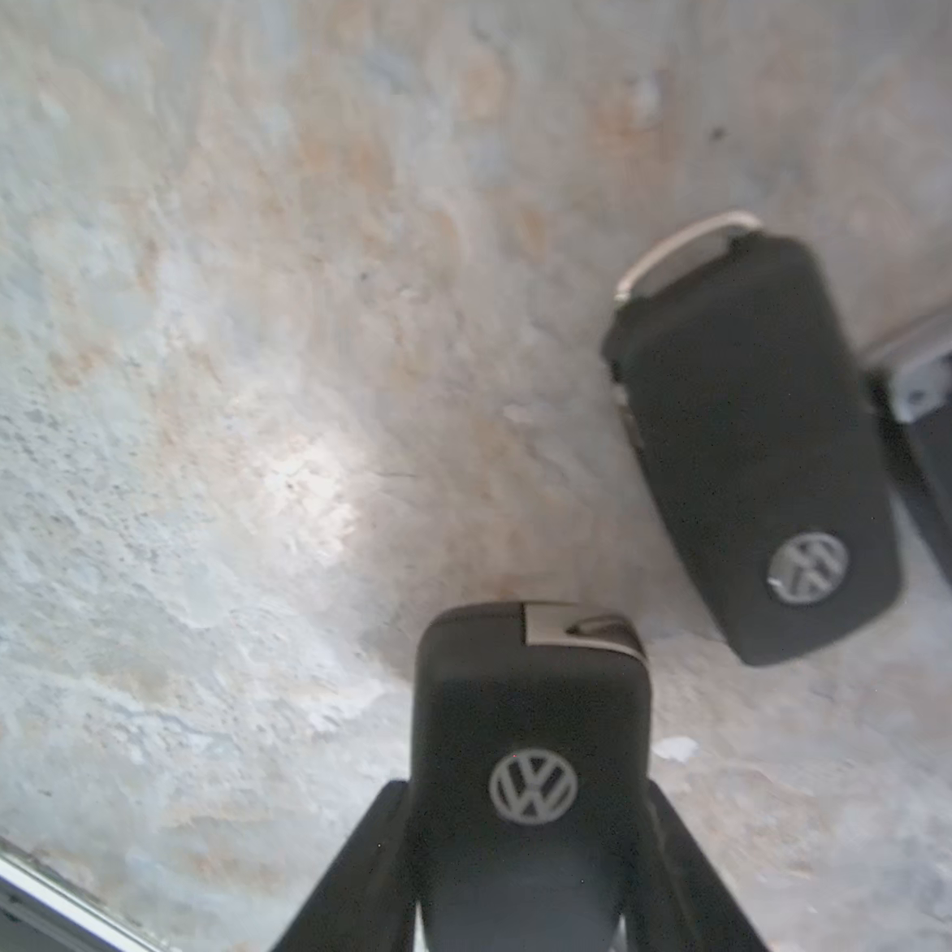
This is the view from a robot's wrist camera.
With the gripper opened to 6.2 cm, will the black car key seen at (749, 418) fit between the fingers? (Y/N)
Y
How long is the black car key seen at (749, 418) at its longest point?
Maybe 6.6 cm.
